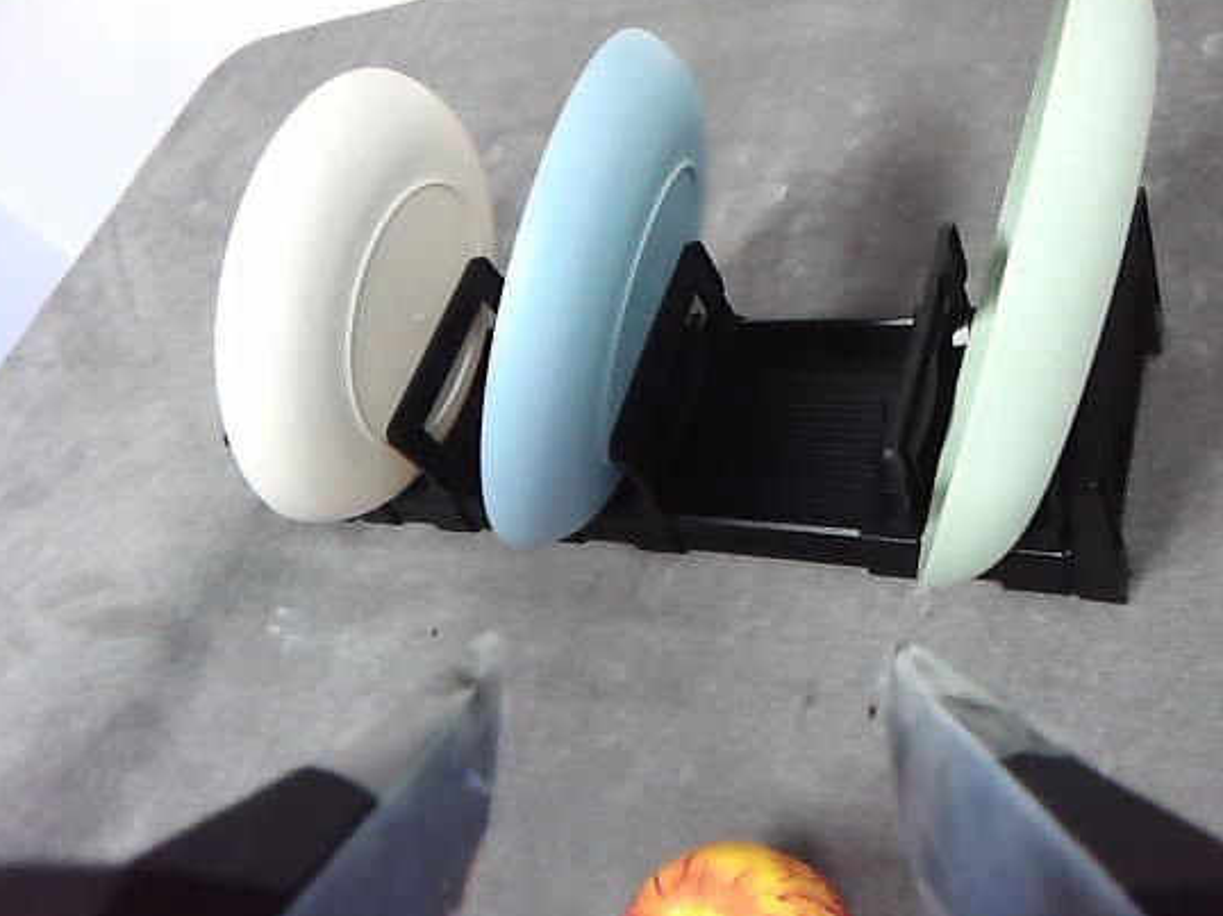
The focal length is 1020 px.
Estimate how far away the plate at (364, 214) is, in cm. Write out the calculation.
Actual size ≈ 18.3 cm
Opposite edges: (269, 505), (416, 82)
Size in the image = √((416 - 269)² + (505 - 82)²) = 448 px
Distance = focal length × actual size / size in the image = 1020 × 18.3 / 448 = 41.7 cm
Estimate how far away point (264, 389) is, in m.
0.381
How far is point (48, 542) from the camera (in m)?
0.651
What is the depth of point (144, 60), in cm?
92.7
